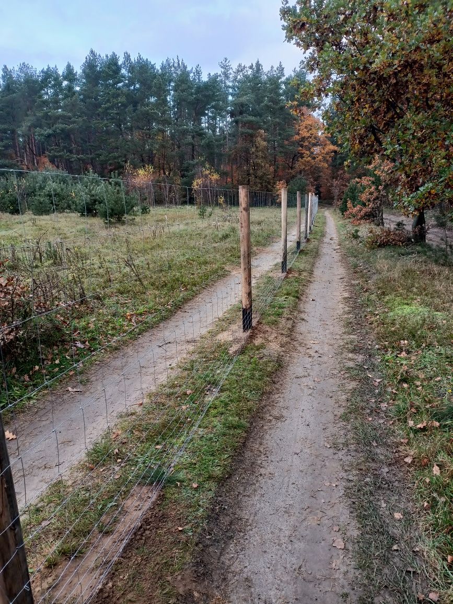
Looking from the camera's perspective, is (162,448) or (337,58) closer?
(162,448)

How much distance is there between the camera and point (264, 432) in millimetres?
3777

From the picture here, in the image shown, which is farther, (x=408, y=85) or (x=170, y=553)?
(x=408, y=85)

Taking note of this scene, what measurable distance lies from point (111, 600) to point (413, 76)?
10316 millimetres

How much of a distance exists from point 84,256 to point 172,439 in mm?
6427

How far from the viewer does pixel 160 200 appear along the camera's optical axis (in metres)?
14.1

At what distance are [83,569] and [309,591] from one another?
147 centimetres

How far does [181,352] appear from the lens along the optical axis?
17.9ft

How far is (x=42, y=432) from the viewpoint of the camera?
3746mm

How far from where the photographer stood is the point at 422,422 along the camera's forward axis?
3643 mm

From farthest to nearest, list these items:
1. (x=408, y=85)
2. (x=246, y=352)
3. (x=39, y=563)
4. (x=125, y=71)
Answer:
(x=125, y=71) → (x=408, y=85) → (x=246, y=352) → (x=39, y=563)

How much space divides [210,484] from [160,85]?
42216 mm

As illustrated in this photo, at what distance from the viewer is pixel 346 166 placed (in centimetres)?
1089

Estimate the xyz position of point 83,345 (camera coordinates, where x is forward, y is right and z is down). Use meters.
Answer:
(5.39, -2.18, 0.66)

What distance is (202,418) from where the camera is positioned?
12.6 ft

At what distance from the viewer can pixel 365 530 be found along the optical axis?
2.63 metres

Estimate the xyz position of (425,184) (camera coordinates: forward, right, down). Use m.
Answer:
(7.95, 4.48, -2.65)

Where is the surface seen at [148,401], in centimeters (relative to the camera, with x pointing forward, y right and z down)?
(423, -93, 119)

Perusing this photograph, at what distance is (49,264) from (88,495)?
647 cm

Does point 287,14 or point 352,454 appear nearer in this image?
point 352,454

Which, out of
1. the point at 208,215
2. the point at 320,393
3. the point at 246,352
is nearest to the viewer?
the point at 320,393

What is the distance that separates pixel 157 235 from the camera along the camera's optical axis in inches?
458

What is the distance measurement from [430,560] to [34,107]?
1967 inches
